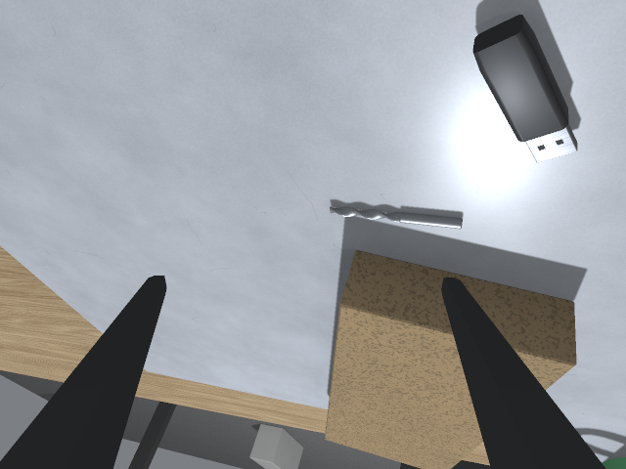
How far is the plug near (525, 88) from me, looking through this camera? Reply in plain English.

The z-distance from the camera to the plug near (525, 88) is 5.2 in.

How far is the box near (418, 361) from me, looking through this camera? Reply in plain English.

The z-distance from the camera to the box near (418, 361) is 9.3 in.

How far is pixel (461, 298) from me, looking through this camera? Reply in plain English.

The z-distance from the camera to pixel (461, 298) is 4.6 in.

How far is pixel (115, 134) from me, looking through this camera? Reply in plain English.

The z-distance from the camera to pixel (115, 134) is 8.4 in.

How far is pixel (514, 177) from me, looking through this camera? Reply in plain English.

The z-distance from the camera to pixel (514, 177) is 6.7 in.

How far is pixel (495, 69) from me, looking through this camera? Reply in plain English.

The z-distance from the camera to pixel (495, 69) is 5.1 in.

